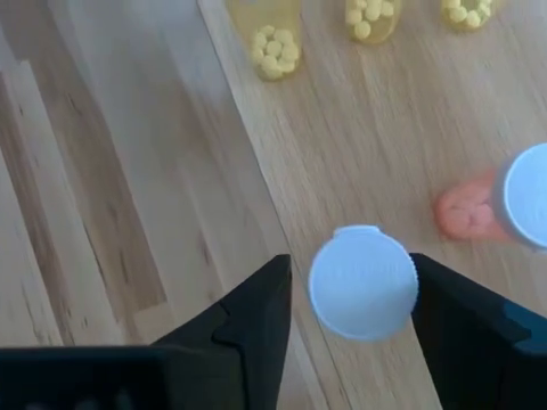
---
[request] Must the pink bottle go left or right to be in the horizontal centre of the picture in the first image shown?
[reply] left
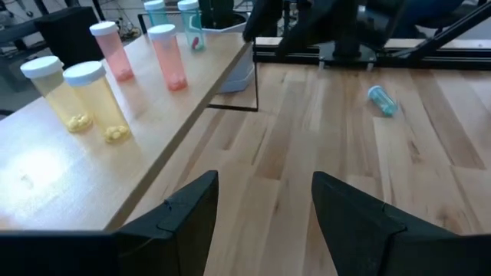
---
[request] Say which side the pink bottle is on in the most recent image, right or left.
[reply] left
